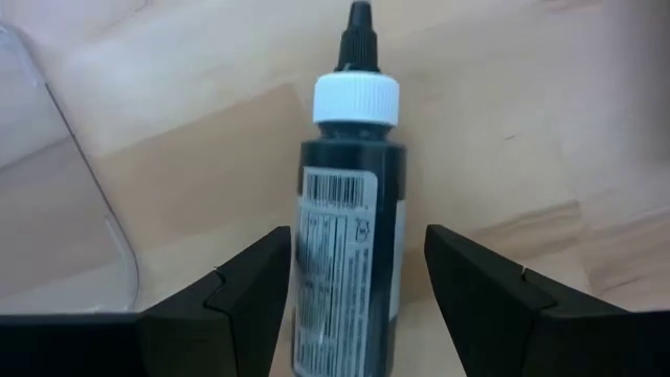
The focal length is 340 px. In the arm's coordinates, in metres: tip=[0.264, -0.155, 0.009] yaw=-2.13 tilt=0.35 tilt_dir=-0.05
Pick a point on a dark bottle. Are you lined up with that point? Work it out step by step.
Dark bottle: at (351, 251)
Spot straight below the gripper: (365, 246)
Offset right in the image ≈ -0.003 m
Offset up in the image ≈ 0.001 m
Image right, in the arm's axes = (cos(yaw), sin(yaw)) = (cos(-2.13), sin(-2.13)) = (-0.531, -0.848)
Image up, in the arm's axes = (-sin(yaw), cos(yaw)) = (0.848, -0.531)
Move = offset right * image right + offset up * image up = -0.003 * (-0.531, -0.848) + 0.001 * (0.848, -0.531) = (0.002, 0.002) m
New position = tip + move = (0.264, -0.155) + (0.002, 0.002) = (0.266, -0.153) m
Distance to move = sqrt(0.002^2 + 0.002^2) = 0.003 m
Lined up (within 0.02 m)? 0.003 < 0.02, so yes
